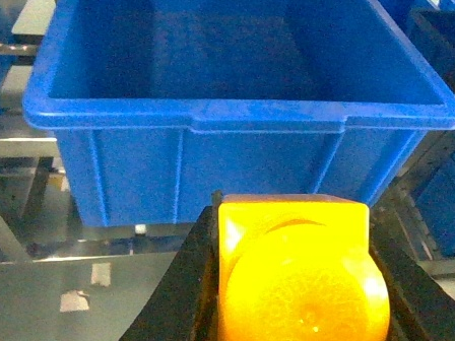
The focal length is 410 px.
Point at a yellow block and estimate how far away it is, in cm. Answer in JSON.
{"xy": [304, 299], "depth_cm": 6.5}
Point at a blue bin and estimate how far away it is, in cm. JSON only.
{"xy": [218, 55], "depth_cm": 68.3}
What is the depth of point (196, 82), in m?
0.630
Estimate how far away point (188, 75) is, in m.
0.637
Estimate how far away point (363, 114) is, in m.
0.328
